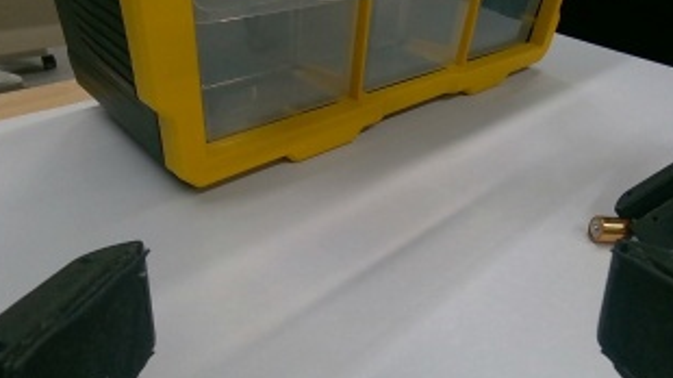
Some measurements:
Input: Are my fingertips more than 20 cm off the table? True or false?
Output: False
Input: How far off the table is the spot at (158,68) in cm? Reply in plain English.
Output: The spot at (158,68) is 7.6 cm above the table.
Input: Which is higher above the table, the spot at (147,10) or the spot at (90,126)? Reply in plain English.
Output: The one that's higher is the spot at (147,10).
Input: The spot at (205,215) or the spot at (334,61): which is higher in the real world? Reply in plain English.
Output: Of the spot at (205,215) and the spot at (334,61), the spot at (334,61) is higher.
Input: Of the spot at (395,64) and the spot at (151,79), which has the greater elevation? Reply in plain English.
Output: Of the spot at (395,64) and the spot at (151,79), the spot at (151,79) is higher.
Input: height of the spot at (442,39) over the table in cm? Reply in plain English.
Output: Relative to the table, the height of the spot at (442,39) is 4.8 cm.
